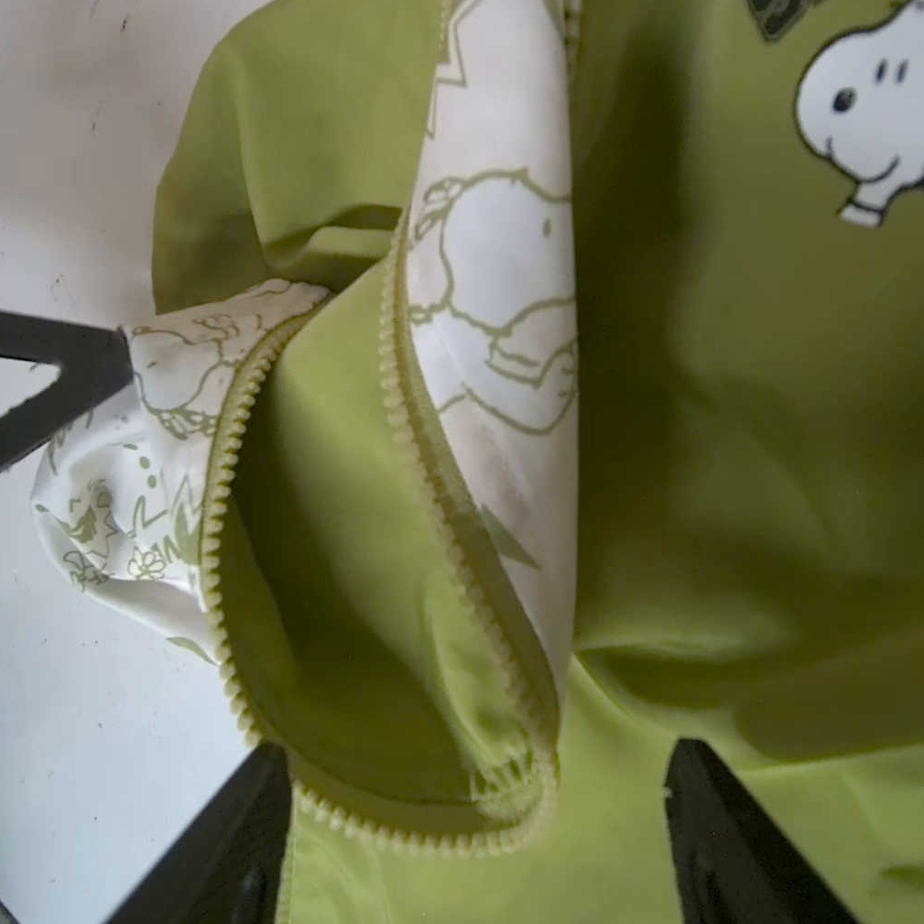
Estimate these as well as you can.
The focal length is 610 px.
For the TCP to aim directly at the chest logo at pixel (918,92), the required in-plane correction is 0.083 metres right and 0.088 metres up.
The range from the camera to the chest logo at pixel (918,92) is 0.113 metres.
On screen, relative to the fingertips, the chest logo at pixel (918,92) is higher.
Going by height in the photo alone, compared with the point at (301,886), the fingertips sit higher.
